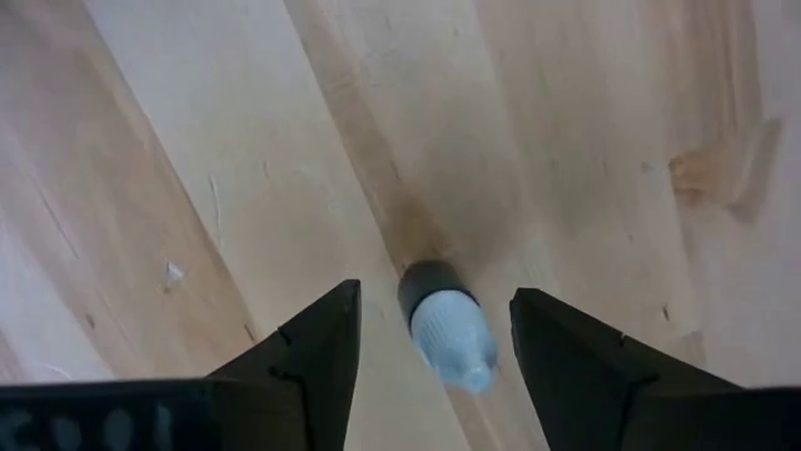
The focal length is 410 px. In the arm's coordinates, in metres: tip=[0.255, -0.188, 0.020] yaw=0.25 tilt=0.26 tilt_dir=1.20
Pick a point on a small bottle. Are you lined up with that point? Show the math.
Small bottle: pixel (447, 328)
Spot straight below the gripper: (441, 300)
Gap right in the picture ≈ -0.005 m
Gap up in the picture ≈ 0.001 m
Picture right, in the arm's axes = (cos(yaw), sin(yaw)) = (cos(0.25), sin(0.25)) = (0.969, 0.247)
Picture up, in the arm's axes = (-sin(yaw), cos(yaw)) = (-0.247, 0.969)
Move = gap right · picture right + gap up · picture up = -0.005 · (0.969, 0.247) + 0.001 · (-0.247, 0.969) = (-0.005, 0.000) m
Goal = tip + move = (0.255, -0.188) + (-0.005, 0.000) = (0.250, -0.188) m
Length of the move = √((-0.005)² + 0.000²) = 0.005 m
Lined up (within 0.02 m)? 0.005 < 0.02, so yes
